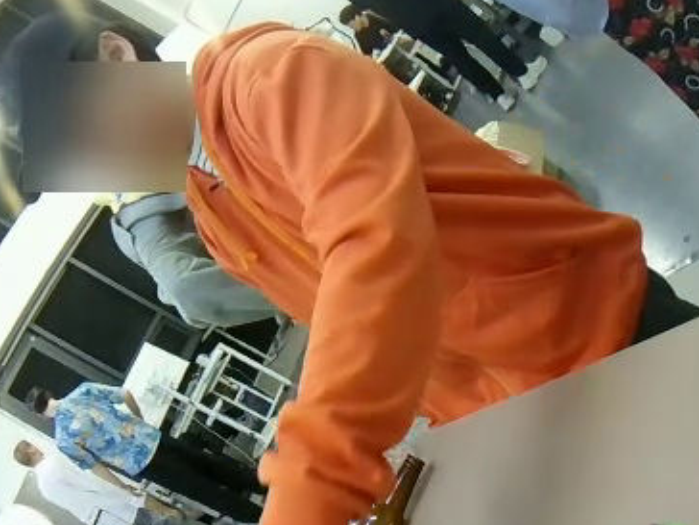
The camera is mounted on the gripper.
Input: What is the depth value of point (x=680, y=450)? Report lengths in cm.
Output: approx. 48.7 centimeters
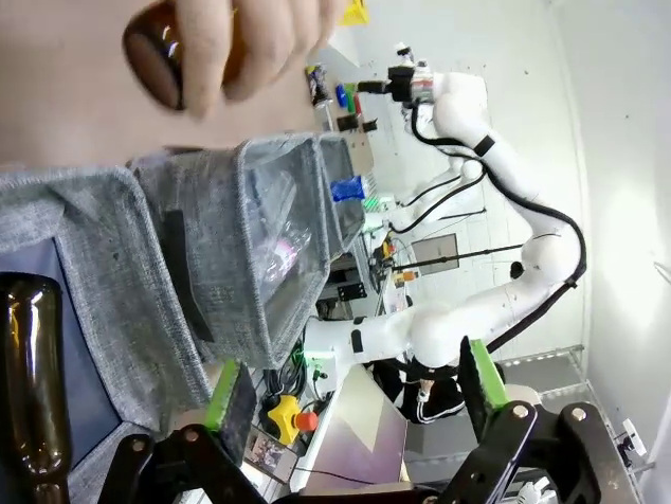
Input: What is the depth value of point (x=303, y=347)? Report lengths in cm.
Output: approx. 90.7 centimeters
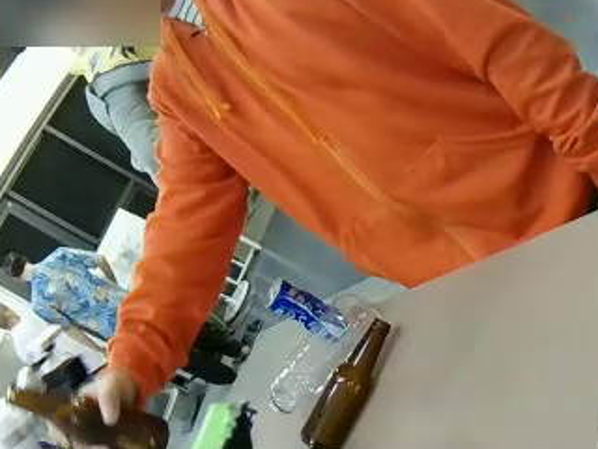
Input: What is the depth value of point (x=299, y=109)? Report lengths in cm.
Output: approx. 82.0 centimeters
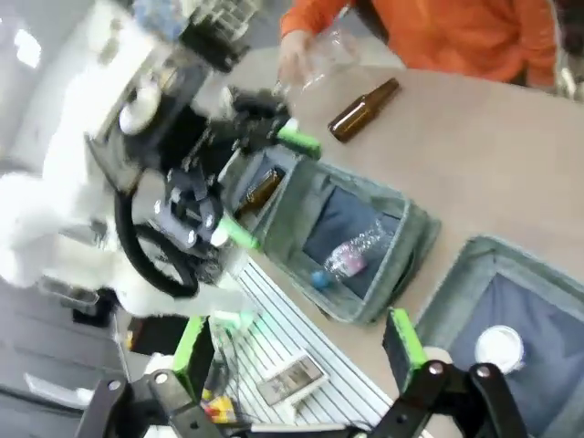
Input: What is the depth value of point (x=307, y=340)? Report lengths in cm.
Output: approx. 79.6 centimeters
